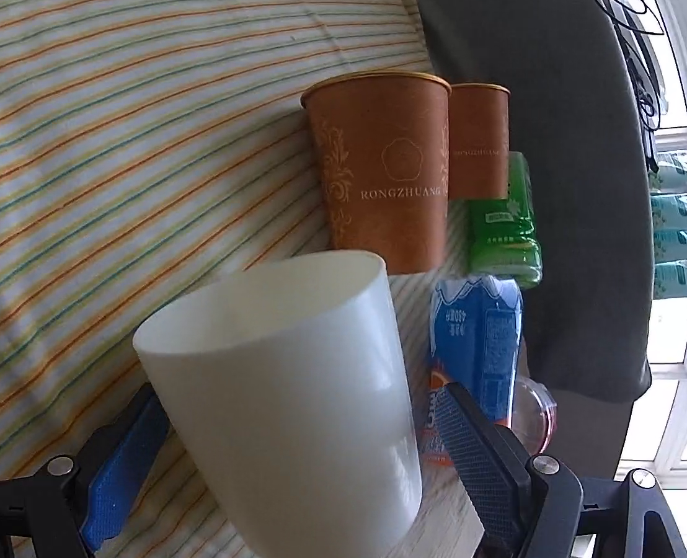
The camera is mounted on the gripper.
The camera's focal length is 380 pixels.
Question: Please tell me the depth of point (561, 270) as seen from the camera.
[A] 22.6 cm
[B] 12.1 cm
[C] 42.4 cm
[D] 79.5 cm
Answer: [C] 42.4 cm

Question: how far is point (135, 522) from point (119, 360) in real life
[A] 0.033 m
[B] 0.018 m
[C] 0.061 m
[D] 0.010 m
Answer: [C] 0.061 m

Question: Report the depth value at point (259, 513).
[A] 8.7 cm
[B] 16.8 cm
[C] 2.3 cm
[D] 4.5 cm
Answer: [A] 8.7 cm

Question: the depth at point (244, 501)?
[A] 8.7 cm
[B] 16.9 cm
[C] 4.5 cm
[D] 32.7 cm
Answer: [A] 8.7 cm

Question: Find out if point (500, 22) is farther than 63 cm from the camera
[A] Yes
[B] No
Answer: [B] No

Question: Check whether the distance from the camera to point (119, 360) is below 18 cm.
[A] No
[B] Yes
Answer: [B] Yes

